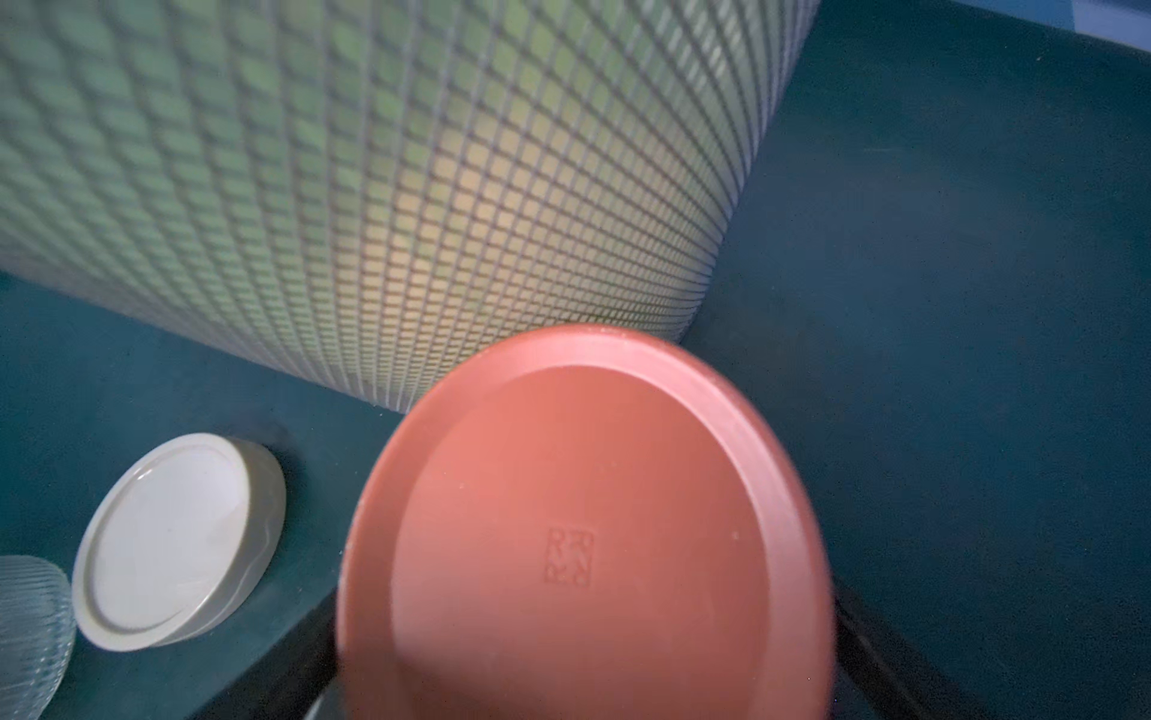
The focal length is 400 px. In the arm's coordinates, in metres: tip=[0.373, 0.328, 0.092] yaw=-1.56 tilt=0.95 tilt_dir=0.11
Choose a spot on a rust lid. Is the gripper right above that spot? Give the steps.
Rust lid: at (585, 529)
Going straight down, the gripper lands at: (578, 570)
Gap right in the picture ≈ 0.005 m
Gap up in the picture ≈ 0.006 m
Picture right, in the arm's axes = (cos(yaw), sin(yaw)) = (cos(-1.56), sin(-1.56)) = (0.011, -1.000)
Picture up, in the arm's axes = (-sin(yaw), cos(yaw)) = (1.000, 0.011)
Move = gap right × picture right + gap up × picture up = 0.005 × (0.011, -1.000) + 0.006 × (1.000, 0.011) = (0.006, -0.005) m
Target = tip + move = (0.373, 0.328) + (0.006, -0.005) = (0.379, 0.323) m
Distance to move = √(0.006² + (-0.005)²) = 0.008 m
Lined up (within 0.02 m)? 0.008 < 0.02, so yes
